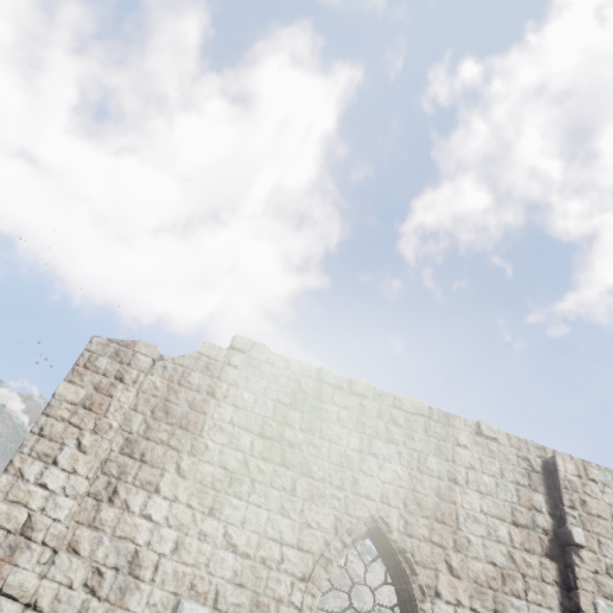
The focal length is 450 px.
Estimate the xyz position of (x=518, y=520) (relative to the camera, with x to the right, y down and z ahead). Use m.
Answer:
(3.93, 4.11, 8.63)

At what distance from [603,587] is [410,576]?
11.0 feet

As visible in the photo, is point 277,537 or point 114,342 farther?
point 114,342

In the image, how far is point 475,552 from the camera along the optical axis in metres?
8.01

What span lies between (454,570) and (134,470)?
19.0 ft

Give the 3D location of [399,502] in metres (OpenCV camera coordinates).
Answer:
(1.66, 3.70, 8.24)

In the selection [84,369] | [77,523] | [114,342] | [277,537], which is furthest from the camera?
[114,342]

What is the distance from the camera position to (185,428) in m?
8.03

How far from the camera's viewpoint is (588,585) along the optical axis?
7900mm

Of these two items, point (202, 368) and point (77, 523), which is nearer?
point (77, 523)

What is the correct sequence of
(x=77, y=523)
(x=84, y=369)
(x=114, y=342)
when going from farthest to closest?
(x=114, y=342) > (x=84, y=369) > (x=77, y=523)

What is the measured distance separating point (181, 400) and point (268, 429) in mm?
1776

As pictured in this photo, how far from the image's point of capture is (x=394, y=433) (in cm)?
918

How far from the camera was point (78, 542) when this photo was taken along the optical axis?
6372mm

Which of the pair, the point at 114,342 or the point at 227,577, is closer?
the point at 227,577

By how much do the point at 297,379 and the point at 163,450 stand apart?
3139 mm

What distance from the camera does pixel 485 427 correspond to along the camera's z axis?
9.82m

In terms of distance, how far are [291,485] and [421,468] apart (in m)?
2.64

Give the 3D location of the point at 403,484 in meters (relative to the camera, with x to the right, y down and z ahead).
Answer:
(1.79, 3.46, 8.50)

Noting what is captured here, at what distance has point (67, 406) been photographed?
7.36 meters

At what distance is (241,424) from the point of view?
8.40 metres

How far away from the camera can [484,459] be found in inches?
367

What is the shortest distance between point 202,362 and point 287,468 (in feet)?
8.99
